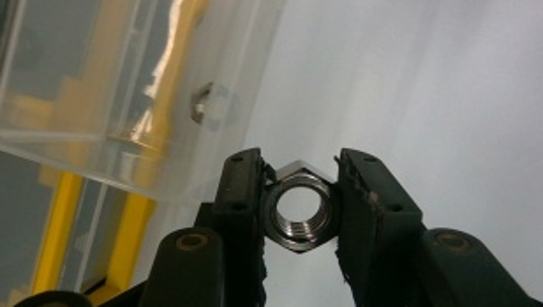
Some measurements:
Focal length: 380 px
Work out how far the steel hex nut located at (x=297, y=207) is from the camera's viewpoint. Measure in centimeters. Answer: approx. 30.9 centimetres
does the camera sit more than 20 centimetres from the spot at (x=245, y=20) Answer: yes
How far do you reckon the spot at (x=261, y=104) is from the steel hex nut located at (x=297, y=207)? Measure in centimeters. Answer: approx. 8.7 centimetres
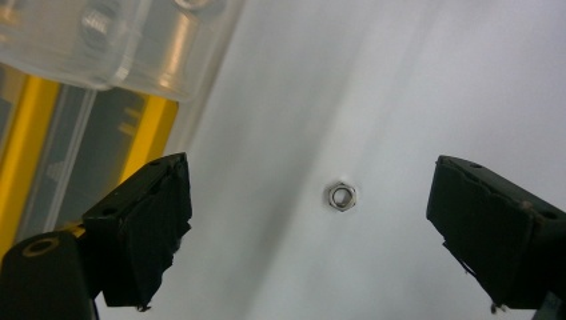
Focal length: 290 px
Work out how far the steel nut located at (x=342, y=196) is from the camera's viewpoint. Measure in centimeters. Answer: approx. 23.9 centimetres
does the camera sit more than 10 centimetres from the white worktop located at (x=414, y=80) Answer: yes
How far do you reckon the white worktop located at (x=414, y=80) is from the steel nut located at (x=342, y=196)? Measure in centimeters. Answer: approx. 10.8 centimetres
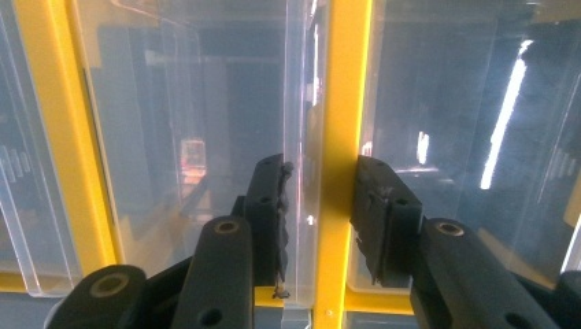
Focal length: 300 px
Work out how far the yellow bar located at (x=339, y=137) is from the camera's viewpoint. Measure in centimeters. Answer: approx. 9.5 centimetres
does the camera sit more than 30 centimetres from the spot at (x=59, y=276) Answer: no
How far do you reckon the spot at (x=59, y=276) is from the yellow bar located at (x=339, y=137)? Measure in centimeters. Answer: approx. 12.4 centimetres
